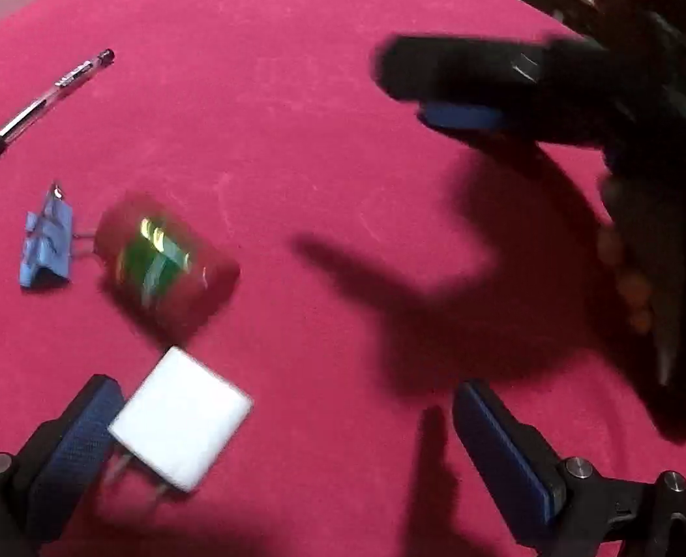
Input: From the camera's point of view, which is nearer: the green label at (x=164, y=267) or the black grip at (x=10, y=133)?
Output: the green label
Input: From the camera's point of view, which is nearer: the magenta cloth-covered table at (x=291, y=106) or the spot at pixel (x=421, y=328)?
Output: the spot at pixel (x=421, y=328)
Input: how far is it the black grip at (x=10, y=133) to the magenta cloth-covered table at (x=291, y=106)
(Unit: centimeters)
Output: ~14.5 cm
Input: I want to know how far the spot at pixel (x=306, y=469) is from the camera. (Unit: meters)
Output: ~0.111 m
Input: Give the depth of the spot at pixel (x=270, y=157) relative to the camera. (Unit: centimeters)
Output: ~16.4 cm
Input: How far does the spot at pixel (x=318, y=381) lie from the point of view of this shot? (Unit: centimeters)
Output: ~12.5 cm
